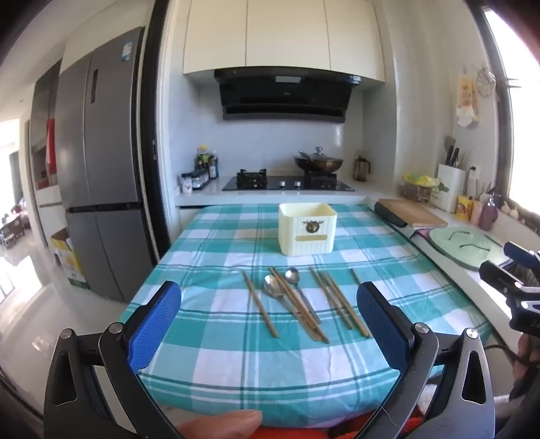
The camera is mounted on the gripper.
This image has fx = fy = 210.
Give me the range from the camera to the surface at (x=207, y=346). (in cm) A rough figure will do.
31
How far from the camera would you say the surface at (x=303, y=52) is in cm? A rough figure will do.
90
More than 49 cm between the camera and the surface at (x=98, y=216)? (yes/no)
Yes
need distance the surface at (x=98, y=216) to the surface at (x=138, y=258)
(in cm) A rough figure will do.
39
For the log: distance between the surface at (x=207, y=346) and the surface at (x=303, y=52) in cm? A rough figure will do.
138
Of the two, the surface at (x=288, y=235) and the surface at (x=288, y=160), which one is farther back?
surface at (x=288, y=160)
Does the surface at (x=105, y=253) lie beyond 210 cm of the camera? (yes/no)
No
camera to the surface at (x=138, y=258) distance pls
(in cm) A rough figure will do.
109
